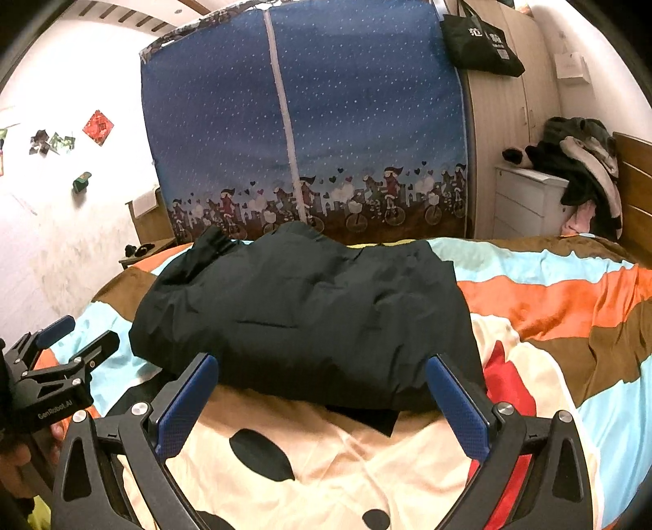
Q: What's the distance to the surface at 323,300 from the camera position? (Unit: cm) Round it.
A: 29 centimetres
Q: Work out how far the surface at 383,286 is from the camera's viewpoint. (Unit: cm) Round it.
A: 32 centimetres
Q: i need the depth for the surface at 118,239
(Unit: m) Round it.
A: 1.63 metres
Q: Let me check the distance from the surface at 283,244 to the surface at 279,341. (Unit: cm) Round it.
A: 15 centimetres
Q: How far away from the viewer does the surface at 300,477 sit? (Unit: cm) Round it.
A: 21 centimetres
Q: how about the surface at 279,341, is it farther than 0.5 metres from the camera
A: no
